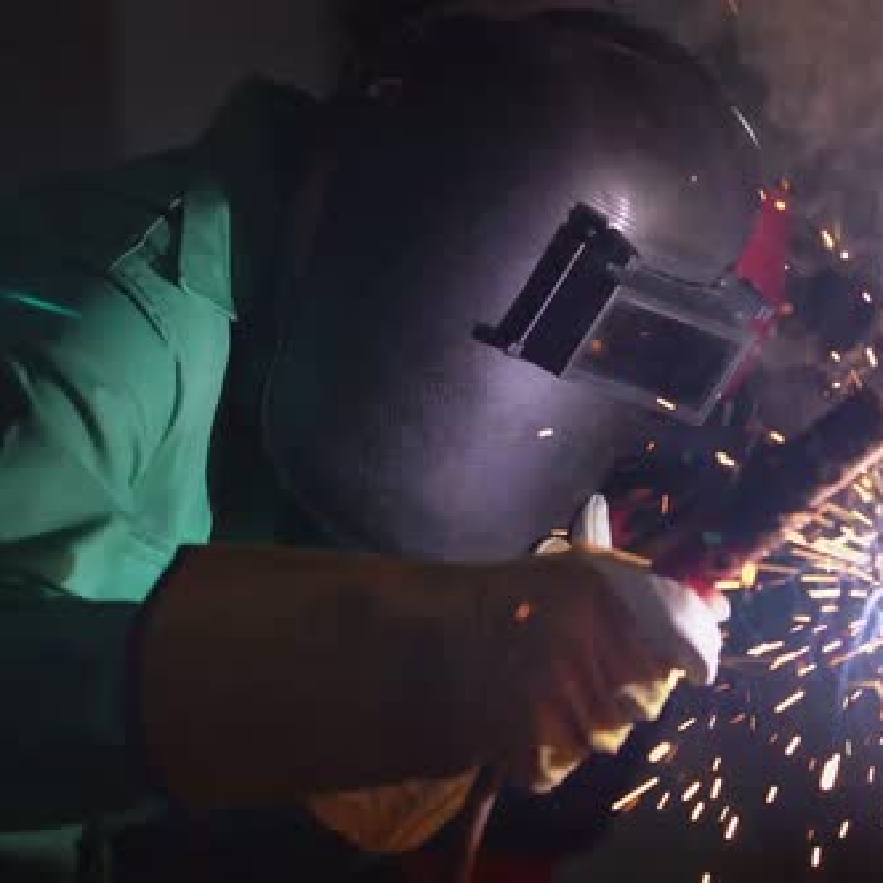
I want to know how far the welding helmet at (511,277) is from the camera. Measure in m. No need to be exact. 1.09 m.
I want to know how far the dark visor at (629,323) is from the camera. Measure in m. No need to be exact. 1.10 m.
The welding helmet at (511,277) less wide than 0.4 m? Yes.
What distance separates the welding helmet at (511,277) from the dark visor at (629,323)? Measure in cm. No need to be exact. 7 cm.
